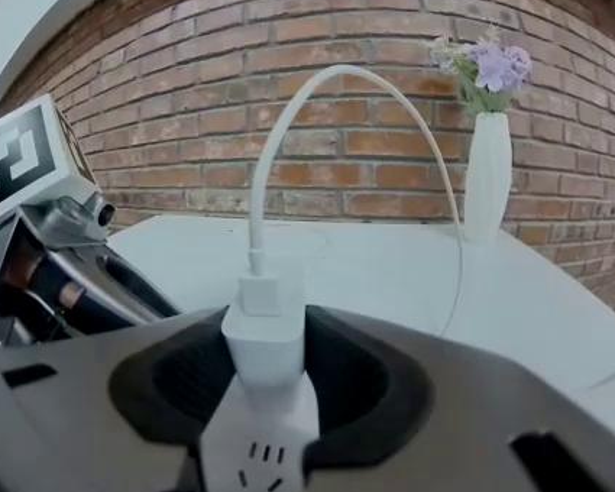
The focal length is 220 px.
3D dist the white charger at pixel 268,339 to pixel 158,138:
56.4 centimeters
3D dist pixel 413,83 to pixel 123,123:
71.1 centimeters
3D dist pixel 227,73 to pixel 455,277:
53.8 centimeters
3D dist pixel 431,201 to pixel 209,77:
54.0 centimeters
